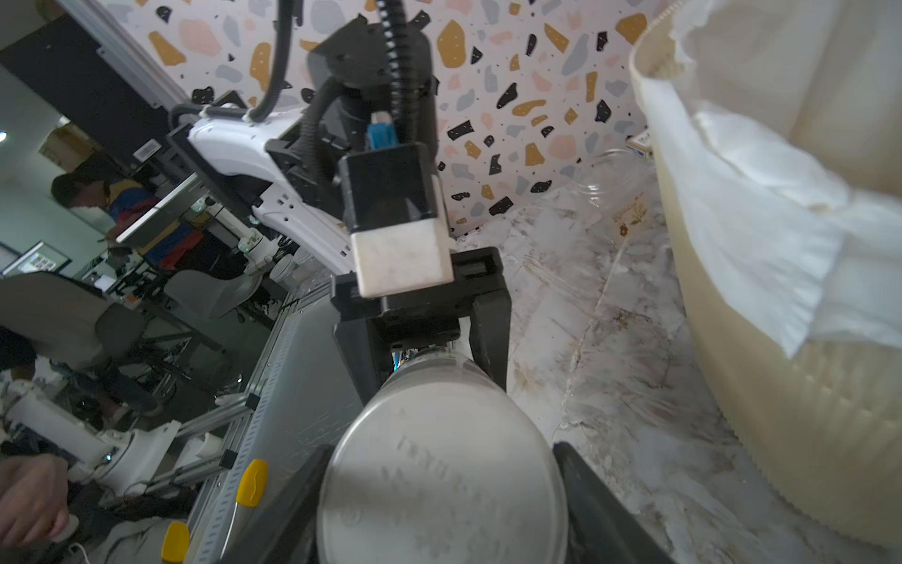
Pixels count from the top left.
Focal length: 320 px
- What's the horizontal offset of the white bag at (790, 71) from the tool tip in this view? I need it in millimetres. Number only. Positive means right.
= +228
- How much do I need to move up or down, in my own frame, to center the gripper on the white bag at (790, 71)? I need it in millimetres. Number only. Use signs: + is down.
= -110
- how far do the fingers have to go forward to get to the white bag at (790, 71)
I need it in millimetres. Number only.
= 184
